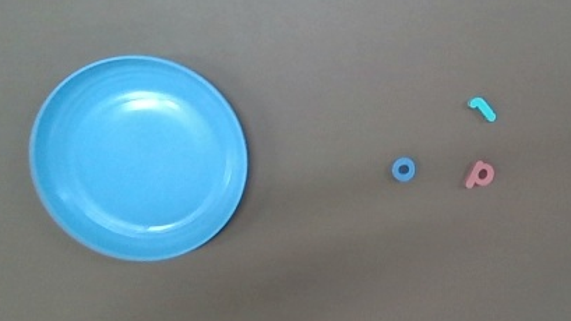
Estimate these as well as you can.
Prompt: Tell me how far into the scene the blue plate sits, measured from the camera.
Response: 528 mm

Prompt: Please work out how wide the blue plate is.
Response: 197 mm

